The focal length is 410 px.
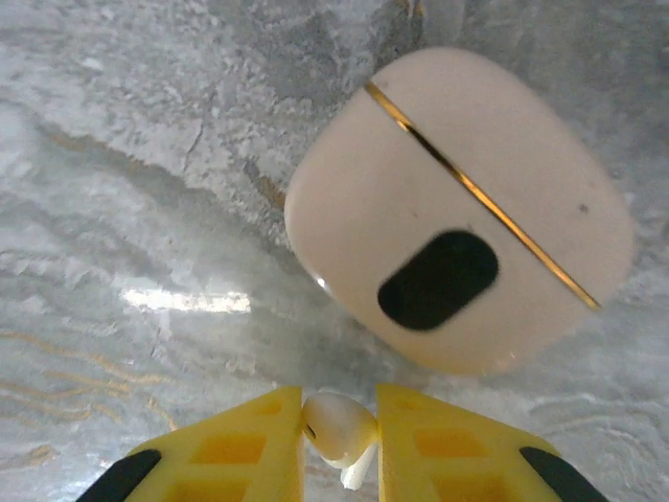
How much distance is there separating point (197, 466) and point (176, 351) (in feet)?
0.14

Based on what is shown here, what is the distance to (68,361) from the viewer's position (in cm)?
10.2

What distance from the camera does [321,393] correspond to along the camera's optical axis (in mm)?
94

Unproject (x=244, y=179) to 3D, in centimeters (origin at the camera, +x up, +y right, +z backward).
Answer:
(1.4, -1.8, -8.1)

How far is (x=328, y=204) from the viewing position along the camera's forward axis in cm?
6.2

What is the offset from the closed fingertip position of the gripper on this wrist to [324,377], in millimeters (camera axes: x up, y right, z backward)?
(5, -4, -6)

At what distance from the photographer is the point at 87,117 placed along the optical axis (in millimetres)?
78

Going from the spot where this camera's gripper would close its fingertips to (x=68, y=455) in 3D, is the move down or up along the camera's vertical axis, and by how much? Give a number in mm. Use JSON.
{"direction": "down", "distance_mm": 23}

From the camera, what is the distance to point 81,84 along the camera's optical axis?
7.5 centimetres

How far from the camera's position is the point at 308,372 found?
99 millimetres

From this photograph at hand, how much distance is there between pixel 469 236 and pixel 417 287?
0.01 meters

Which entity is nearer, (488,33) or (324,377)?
(488,33)

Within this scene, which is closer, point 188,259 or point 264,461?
point 264,461

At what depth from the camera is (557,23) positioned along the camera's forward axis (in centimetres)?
6.7

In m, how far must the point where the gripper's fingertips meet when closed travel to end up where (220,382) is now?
0.03

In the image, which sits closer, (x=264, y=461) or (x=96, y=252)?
(x=264, y=461)

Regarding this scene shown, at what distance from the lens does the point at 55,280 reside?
3.66 inches

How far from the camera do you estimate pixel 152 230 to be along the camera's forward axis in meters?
0.09

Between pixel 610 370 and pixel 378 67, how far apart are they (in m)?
0.09

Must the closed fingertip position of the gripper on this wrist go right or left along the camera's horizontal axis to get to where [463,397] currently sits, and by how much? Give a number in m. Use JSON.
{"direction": "right", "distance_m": 0.030}

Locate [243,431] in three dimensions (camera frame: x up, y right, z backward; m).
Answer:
(-0.032, -0.016, -0.071)

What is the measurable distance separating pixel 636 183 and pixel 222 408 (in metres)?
0.11

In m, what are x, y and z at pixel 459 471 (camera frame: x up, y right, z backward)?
(-0.032, 0.018, -0.058)

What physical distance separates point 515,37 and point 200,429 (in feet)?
0.28
